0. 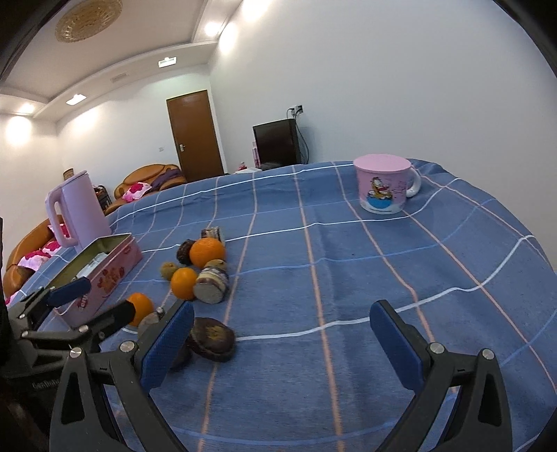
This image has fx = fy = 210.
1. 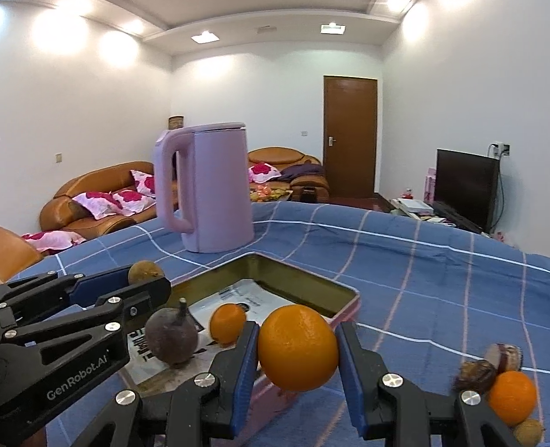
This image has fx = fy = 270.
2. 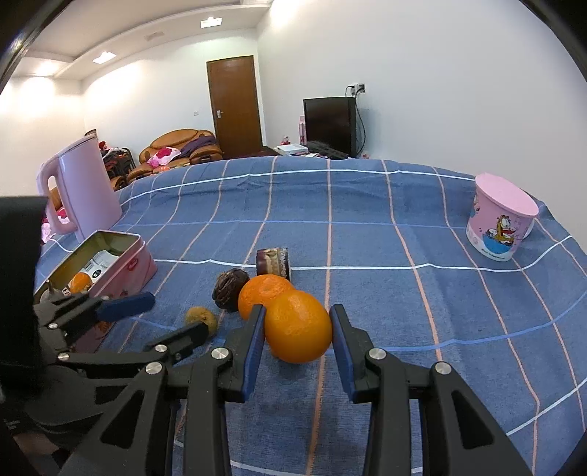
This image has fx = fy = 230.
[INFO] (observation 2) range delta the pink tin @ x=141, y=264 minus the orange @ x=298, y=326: 0.112 m.
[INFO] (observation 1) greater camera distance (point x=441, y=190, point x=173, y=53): Point x=173, y=53.
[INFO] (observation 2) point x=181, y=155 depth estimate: 2.830 m.
